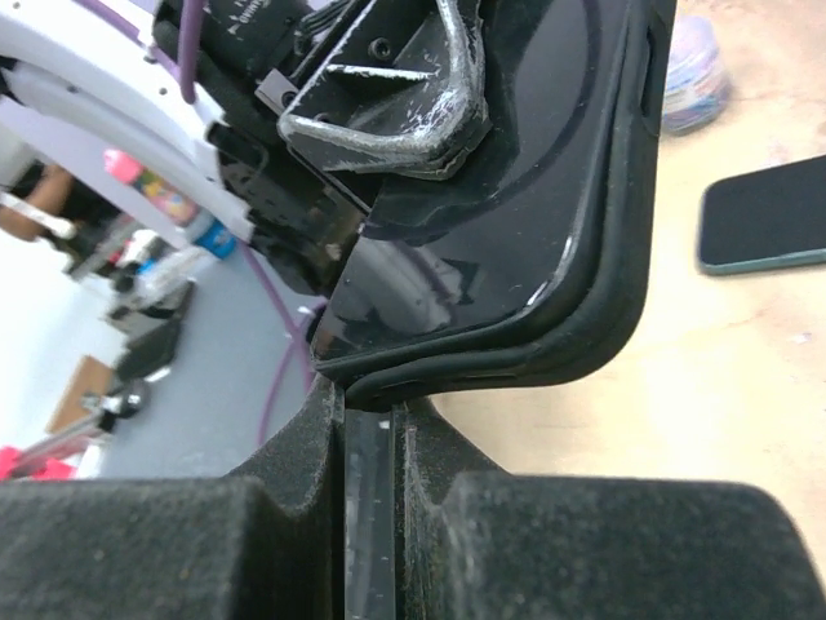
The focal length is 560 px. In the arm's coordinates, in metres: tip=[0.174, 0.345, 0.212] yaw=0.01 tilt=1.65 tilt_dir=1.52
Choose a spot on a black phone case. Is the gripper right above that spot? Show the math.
Black phone case: pixel (563, 351)
Spot straight below the gripper: (643, 584)
Gap right in the image ≈ 0.058 m, ignoring height (the point only appears left of the landing spot because of the viewpoint)
Gap up in the image ≈ -0.043 m, ignoring height (the point only appears above the landing spot because of the viewpoint)
Image right, in the arm's axes = (cos(yaw), sin(yaw)) = (cos(0.01), sin(0.01)) = (1.000, 0.010)
Image up, in the arm's axes = (-sin(yaw), cos(yaw)) = (-0.010, 1.000)
Move = gap right × image right + gap up × image up = 0.058 × (1.000, 0.010) + (-0.043) × (-0.010, 1.000) = (0.058, -0.042) m
New position = tip + move = (0.174, 0.345) + (0.058, -0.042) = (0.232, 0.303) m
Distance to move = √(0.058² + (-0.042)²) = 0.072 m
Lined up (within 0.02 m)? 0.072 ≥ 0.02, so no
